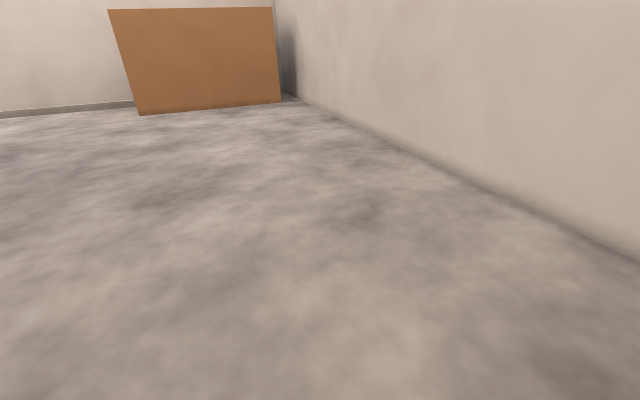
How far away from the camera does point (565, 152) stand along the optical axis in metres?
0.549

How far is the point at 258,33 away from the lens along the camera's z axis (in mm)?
2016

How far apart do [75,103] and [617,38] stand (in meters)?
3.100

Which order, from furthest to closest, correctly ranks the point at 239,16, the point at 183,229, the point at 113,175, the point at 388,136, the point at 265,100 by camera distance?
the point at 265,100 → the point at 239,16 → the point at 388,136 → the point at 113,175 → the point at 183,229

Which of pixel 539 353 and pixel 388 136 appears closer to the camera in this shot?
pixel 539 353

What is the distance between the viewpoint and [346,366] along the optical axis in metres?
0.342

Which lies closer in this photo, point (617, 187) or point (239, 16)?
point (617, 187)

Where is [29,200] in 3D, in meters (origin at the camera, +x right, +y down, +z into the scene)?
(-0.779, 0.001, 0.818)

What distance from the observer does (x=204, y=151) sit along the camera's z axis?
1163 millimetres

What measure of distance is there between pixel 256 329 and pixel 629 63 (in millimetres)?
647

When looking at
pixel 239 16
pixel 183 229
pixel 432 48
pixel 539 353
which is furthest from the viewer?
pixel 239 16

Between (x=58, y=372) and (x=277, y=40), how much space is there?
2.790 meters

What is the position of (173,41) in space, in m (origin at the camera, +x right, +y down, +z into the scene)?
(-0.909, -0.983, 1.893)

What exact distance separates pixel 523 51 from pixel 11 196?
1.310m

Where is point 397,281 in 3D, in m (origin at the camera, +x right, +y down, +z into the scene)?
(0.117, 0.123, 0.462)

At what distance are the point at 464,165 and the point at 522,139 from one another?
17.7 centimetres

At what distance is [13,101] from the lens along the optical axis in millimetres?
2276

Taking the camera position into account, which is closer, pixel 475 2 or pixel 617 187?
pixel 617 187

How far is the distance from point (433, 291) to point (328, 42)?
145.7 centimetres

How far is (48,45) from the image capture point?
87.02 inches

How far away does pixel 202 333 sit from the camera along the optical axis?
393 mm

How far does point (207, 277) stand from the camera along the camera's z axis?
1.618ft

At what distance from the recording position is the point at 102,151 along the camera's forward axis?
124.0 cm
